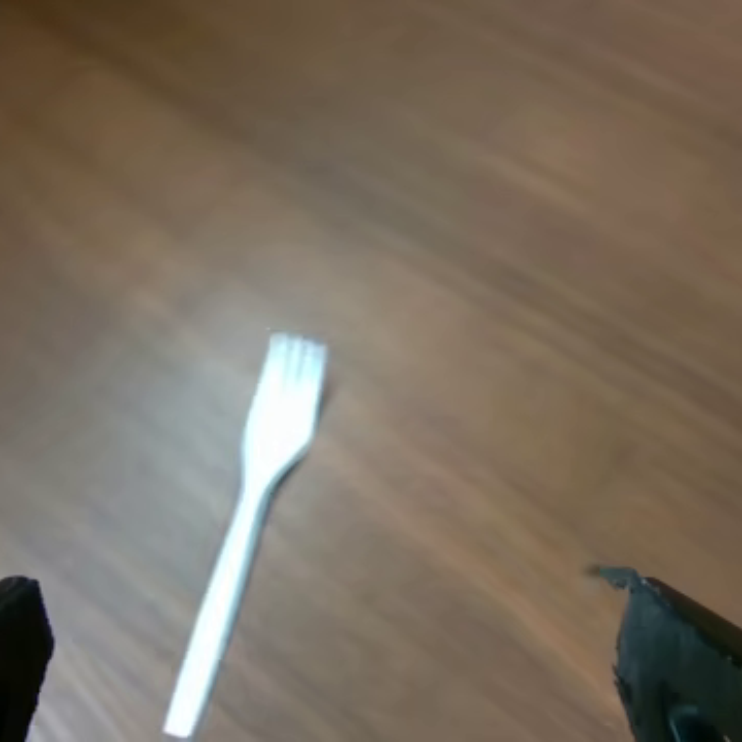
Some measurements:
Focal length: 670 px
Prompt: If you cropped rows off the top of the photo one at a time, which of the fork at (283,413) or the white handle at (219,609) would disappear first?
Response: The fork

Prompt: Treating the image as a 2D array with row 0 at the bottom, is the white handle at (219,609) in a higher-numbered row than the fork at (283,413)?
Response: No

